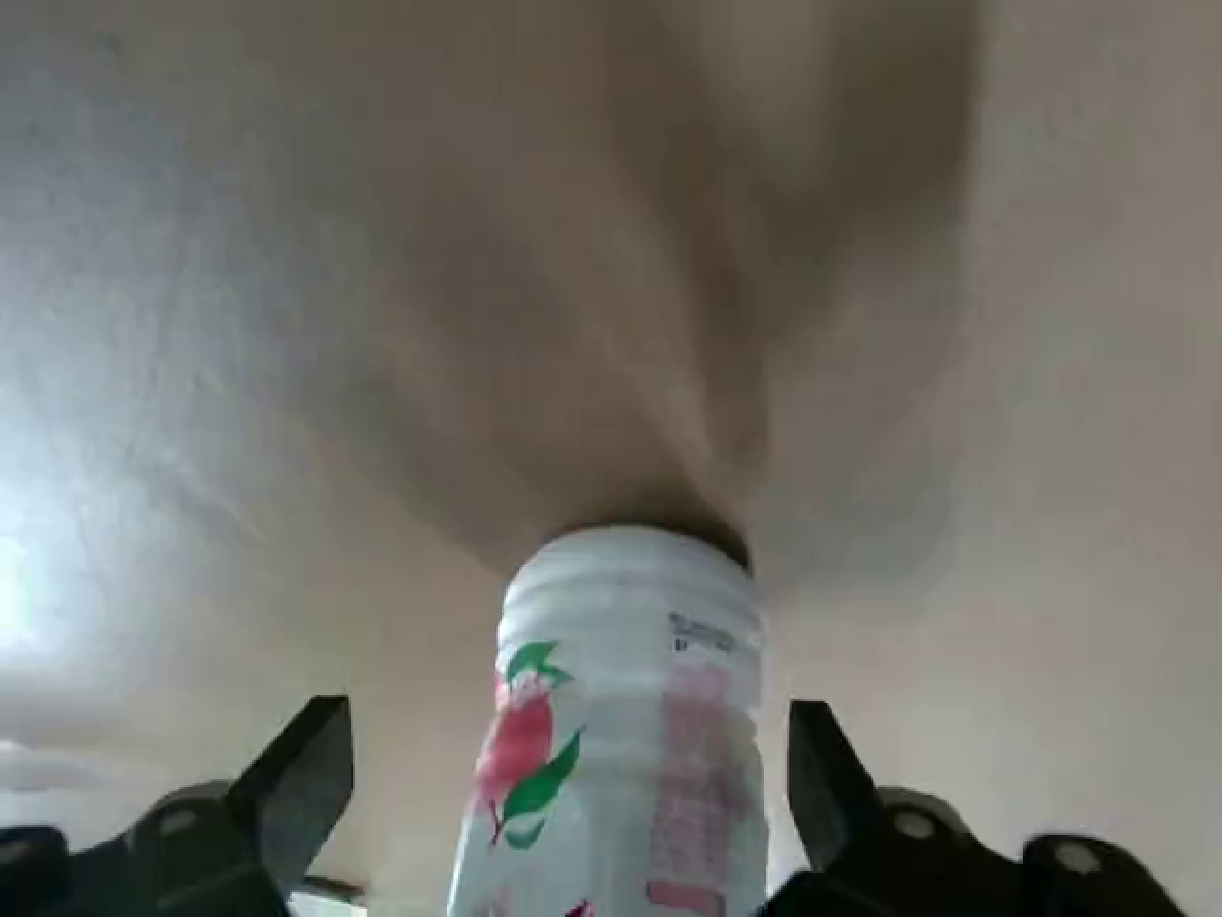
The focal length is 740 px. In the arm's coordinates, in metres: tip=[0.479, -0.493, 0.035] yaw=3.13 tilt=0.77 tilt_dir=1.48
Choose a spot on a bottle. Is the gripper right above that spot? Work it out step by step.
Bottle: at (617, 803)
Spot straight below the gripper: (594, 544)
Gap right in the image ≈ 0.011 m
Gap up in the image ≈ 0.012 m, ignoring height (the point only appears below the landing spot because of the viewpoint)
Image right, in the arm's axes = (cos(yaw), sin(yaw)) = (cos(3.13), sin(3.13)) = (-1.000, 0.012)
Image up, in the arm's axes = (-sin(yaw), cos(yaw)) = (-0.012, -1.000)
Move = gap right · image right + gap up · image up = 0.011 · (-1.000, 0.012) + 0.012 · (-0.012, -1.000) = (-0.011, -0.012) m
New position = tip + move = (0.479, -0.493) + (-0.011, -0.012) = (0.468, -0.505) m
Length of the move = √((-0.011)² + (-0.012)²) = 0.016 m
Lined up (within 0.02 m)? 0.016 < 0.02, so yes
